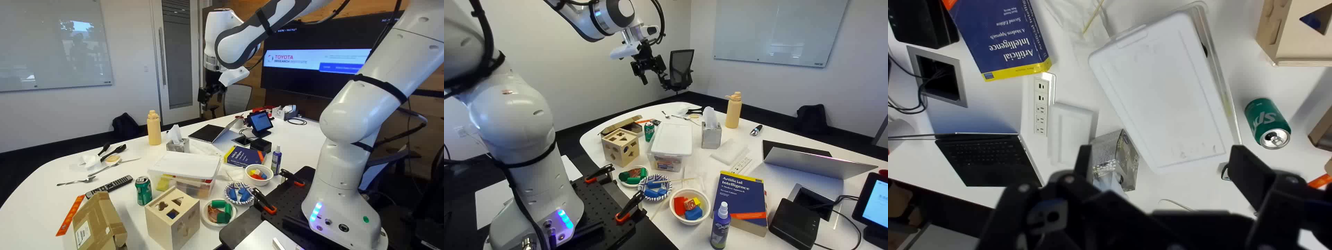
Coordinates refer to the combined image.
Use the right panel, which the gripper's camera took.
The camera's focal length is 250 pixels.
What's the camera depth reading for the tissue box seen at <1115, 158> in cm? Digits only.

63.5

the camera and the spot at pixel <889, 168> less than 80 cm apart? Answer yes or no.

no

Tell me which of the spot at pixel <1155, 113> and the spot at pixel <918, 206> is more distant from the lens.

spot at pixel <918, 206>

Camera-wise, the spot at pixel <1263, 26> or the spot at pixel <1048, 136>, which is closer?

spot at pixel <1263, 26>

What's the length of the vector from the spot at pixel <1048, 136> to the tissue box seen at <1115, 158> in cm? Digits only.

26.7

